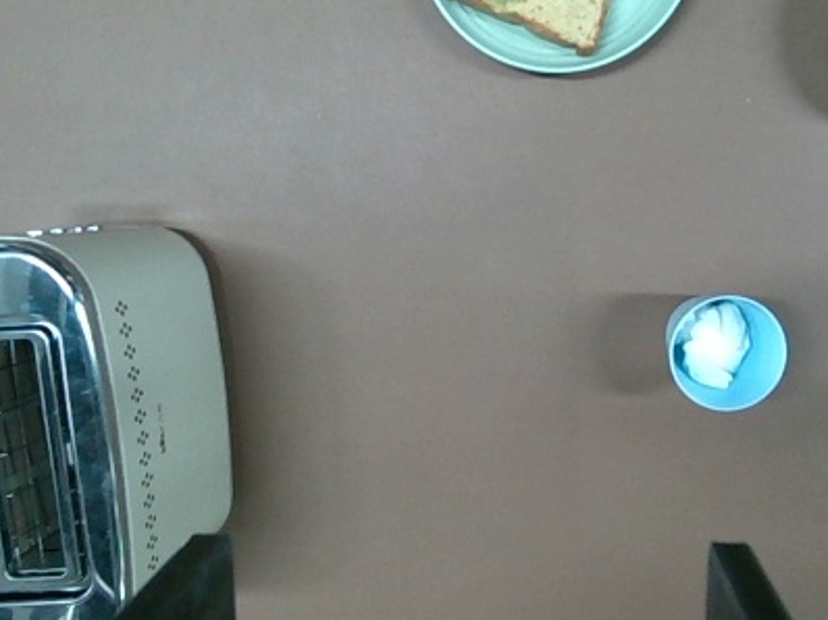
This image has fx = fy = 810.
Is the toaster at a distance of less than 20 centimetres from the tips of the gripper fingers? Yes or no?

no

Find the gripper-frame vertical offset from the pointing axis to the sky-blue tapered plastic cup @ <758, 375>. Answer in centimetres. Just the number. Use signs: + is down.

3.7

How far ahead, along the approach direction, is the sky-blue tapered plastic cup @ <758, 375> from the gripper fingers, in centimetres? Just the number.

38.8

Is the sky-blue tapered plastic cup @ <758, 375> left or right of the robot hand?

right

